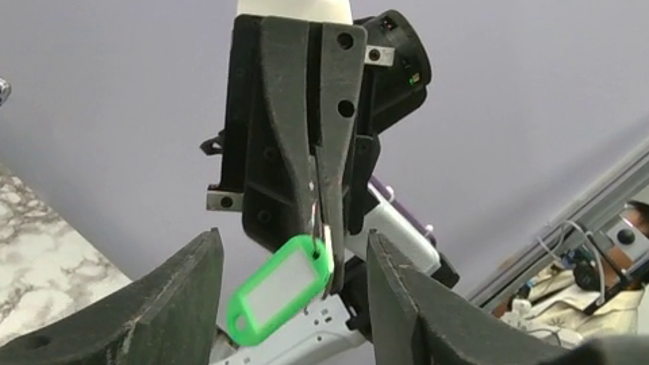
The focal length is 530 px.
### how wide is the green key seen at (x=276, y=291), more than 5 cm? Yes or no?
no

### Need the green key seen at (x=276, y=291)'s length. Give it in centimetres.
4.6 cm

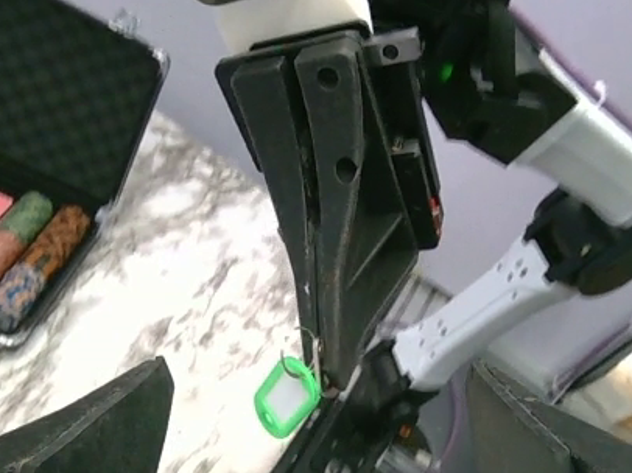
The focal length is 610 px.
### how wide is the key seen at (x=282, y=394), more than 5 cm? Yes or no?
no

